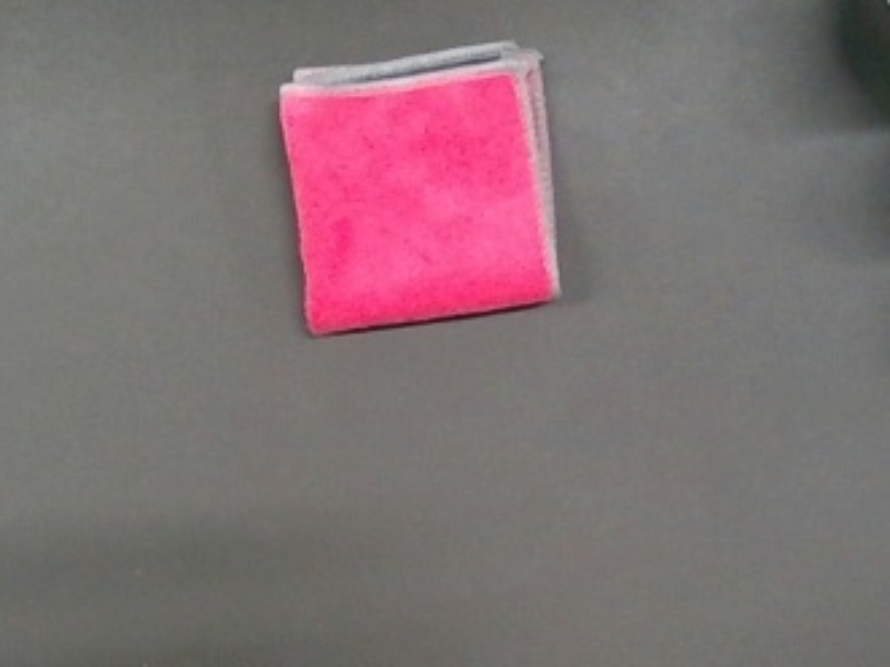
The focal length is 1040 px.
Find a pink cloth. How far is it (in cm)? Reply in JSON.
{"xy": [420, 154], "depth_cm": 48.5}
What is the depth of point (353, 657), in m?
0.543
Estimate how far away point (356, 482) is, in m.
0.527
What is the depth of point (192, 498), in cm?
52.9
